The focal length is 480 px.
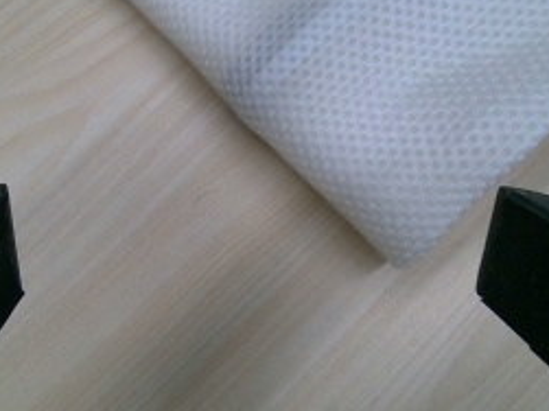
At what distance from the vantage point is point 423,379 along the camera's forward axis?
17.7 cm

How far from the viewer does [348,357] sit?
6.89 inches

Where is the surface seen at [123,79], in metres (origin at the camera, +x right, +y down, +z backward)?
(-0.062, -0.052, -0.189)

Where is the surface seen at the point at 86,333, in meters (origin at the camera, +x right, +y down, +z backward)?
(-0.067, 0.046, -0.163)

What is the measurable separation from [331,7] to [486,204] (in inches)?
3.83

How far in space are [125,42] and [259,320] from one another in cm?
12.5

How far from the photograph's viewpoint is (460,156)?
17.1 cm

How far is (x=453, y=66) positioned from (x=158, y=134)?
0.372 ft

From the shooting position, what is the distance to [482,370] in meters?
0.180

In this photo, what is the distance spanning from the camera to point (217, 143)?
0.616ft

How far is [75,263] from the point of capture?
0.168 metres

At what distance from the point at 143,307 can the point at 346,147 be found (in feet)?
0.303

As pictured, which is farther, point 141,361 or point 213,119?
point 213,119

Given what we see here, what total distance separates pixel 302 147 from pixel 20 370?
12.8cm

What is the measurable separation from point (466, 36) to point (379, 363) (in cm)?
12.5

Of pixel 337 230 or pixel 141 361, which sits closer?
pixel 141 361

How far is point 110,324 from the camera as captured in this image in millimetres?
165

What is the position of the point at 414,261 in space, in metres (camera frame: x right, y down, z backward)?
(0.048, 0.020, -0.174)

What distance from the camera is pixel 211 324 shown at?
171 millimetres

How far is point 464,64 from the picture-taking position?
0.182m

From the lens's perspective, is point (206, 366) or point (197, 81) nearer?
point (206, 366)
